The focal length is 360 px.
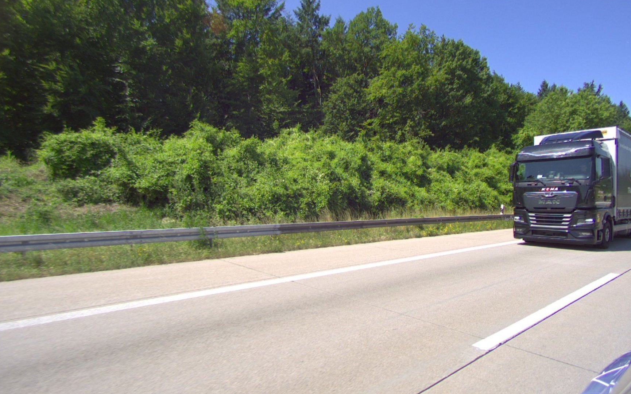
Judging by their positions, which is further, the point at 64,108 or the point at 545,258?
the point at 64,108

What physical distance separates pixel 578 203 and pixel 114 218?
1493 centimetres

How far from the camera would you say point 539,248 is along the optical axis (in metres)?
11.2

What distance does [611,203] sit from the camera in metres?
12.1

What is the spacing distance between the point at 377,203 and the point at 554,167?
829 centimetres

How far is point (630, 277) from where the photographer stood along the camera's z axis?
7049 millimetres

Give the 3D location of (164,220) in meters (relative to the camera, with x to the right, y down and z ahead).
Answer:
(-5.29, 0.79, 12.62)

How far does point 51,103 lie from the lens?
858 inches

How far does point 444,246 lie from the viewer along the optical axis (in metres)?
11.7

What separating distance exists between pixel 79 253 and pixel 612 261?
495 inches

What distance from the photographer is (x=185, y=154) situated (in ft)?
48.2

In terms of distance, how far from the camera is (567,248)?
37.4ft

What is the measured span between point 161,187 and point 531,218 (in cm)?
1314

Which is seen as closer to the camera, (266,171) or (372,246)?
(372,246)

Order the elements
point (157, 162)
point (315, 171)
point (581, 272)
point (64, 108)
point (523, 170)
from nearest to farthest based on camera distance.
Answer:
point (581, 272) → point (523, 170) → point (157, 162) → point (315, 171) → point (64, 108)

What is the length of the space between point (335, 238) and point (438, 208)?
35.6 ft

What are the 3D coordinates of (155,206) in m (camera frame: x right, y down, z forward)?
(-6.04, 0.34, 13.60)

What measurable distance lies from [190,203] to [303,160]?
273 inches

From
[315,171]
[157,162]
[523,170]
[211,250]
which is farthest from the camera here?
[315,171]

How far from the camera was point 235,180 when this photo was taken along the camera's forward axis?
52.5 ft

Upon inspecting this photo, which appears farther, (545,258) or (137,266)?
(545,258)

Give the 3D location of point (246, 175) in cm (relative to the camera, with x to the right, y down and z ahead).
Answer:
(-298, -89, 1554)

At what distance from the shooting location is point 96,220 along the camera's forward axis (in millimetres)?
11790
